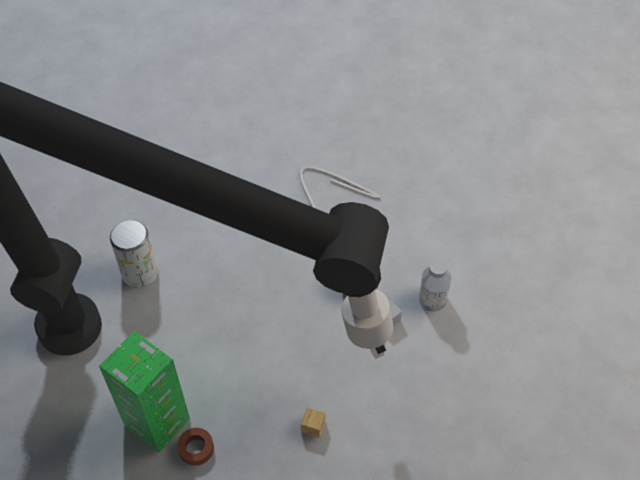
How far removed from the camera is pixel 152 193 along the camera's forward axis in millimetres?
1210

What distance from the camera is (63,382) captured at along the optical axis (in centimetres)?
160.8

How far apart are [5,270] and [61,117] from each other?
0.646m

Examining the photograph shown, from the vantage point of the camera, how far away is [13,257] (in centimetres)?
143.6

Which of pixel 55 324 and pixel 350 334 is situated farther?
pixel 55 324

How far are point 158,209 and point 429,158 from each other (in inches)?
21.00

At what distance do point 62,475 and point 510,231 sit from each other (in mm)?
891

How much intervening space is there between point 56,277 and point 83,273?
242mm

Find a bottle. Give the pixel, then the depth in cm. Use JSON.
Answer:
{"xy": [435, 286], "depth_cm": 161.8}

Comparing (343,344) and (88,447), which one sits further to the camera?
(343,344)

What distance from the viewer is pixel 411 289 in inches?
67.16

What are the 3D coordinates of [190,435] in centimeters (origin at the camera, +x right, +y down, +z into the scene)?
(-20.7, 31.2, 153.1)

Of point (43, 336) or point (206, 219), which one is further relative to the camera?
point (206, 219)

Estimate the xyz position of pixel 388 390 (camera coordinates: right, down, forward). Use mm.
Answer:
(114, 250, 1594)

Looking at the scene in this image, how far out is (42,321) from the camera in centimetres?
163.5

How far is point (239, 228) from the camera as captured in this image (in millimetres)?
1229

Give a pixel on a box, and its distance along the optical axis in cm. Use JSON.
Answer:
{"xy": [146, 390], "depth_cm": 137.8}

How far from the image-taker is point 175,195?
1204mm

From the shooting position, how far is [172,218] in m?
1.801
